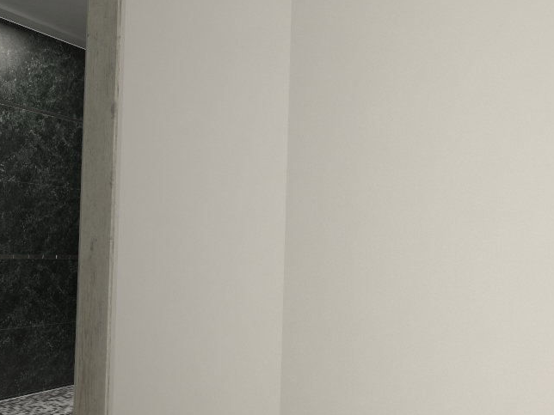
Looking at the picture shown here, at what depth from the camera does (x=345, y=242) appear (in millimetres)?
2576

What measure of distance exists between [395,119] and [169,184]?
0.97 m

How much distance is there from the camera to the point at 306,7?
8.98 feet

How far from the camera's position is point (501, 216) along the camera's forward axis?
2.25 m

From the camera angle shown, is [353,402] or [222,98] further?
[222,98]

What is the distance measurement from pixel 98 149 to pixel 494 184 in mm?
1651

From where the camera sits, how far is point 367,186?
254cm

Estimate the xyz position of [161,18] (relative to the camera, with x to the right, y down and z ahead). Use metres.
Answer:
(-0.45, -0.74, 3.03)

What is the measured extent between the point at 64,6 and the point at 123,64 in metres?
2.63

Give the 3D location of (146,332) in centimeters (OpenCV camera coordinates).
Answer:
(-51, 49, 298)

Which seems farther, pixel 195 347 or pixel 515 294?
pixel 195 347

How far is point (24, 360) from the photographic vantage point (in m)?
5.84

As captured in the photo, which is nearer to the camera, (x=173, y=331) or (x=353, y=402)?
(x=353, y=402)

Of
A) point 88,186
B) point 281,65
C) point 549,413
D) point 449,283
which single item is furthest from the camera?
point 88,186

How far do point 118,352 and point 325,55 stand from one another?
1.42 metres

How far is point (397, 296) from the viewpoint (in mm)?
2440

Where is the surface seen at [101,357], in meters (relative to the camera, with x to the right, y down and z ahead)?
(-0.70, 0.61, 3.06)

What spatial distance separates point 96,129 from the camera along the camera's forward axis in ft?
10.4

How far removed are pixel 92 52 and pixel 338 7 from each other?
3.67 ft

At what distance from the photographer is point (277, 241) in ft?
9.00

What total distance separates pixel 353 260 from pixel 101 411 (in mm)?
1257

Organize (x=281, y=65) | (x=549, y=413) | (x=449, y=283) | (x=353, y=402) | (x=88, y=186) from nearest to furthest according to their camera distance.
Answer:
(x=549, y=413), (x=449, y=283), (x=353, y=402), (x=281, y=65), (x=88, y=186)

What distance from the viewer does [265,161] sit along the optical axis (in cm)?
279
